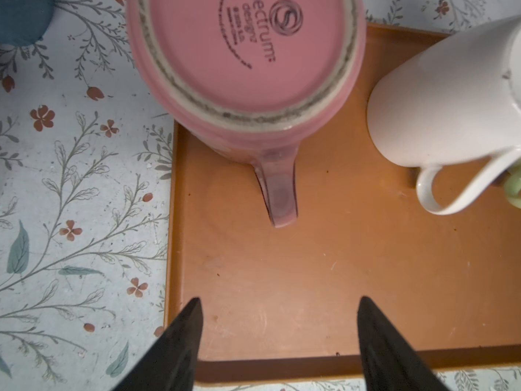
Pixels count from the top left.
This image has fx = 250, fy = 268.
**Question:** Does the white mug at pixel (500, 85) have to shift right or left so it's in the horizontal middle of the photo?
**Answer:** Left

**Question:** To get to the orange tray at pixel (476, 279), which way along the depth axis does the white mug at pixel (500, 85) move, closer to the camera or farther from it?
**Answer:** Farther

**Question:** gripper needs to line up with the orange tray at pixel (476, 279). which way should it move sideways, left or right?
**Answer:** Right

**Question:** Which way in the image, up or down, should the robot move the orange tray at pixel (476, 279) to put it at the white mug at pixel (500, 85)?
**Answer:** Up

